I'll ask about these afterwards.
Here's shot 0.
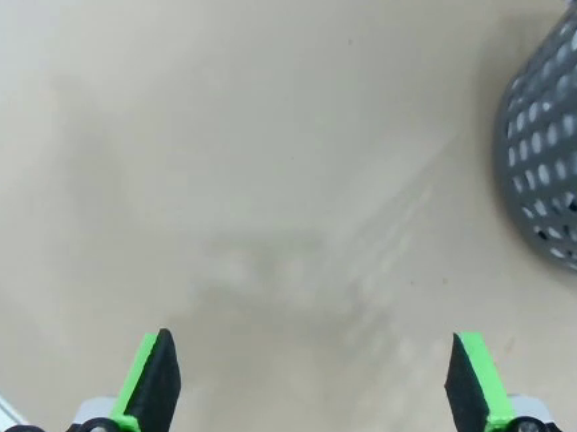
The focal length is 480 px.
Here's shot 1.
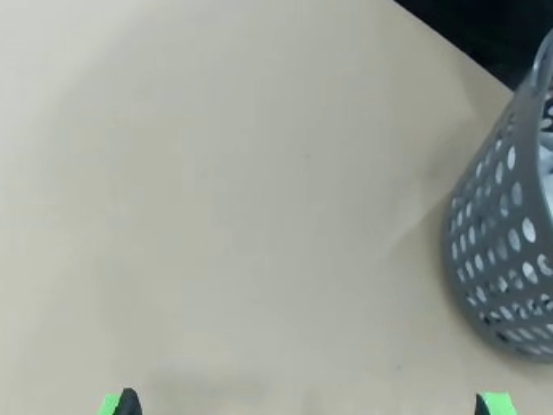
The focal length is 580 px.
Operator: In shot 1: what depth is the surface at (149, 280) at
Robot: 44.2 cm.
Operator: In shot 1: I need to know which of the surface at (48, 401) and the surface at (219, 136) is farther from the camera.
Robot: The surface at (219, 136).
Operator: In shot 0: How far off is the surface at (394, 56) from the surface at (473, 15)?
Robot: 9.1 cm.
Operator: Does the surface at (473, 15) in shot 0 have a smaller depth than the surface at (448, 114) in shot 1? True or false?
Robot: True.
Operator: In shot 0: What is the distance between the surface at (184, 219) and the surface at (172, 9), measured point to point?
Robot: 16.9 cm.
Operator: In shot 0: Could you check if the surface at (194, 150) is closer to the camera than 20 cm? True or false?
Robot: False.
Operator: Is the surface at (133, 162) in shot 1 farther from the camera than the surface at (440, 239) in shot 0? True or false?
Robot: True.
